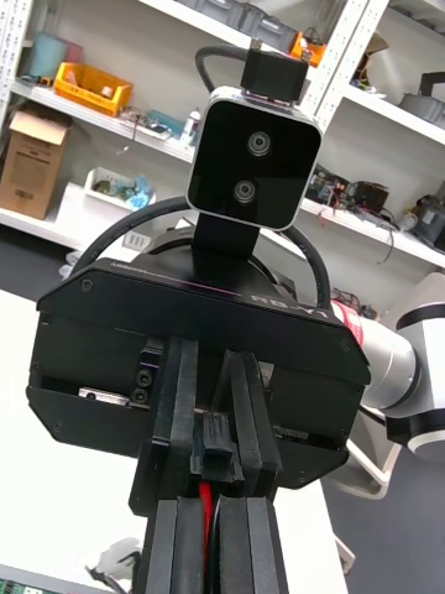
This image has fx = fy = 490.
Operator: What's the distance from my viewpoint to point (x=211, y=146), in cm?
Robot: Looks like 18 cm.
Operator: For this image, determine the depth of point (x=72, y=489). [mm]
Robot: Close to 608 mm.
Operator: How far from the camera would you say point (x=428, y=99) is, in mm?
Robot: Around 2339 mm.
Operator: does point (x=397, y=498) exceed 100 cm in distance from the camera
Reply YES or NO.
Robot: YES
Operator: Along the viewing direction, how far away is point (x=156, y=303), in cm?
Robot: About 17 cm.
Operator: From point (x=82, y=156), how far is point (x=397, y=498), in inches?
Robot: About 88 in, straight-line.
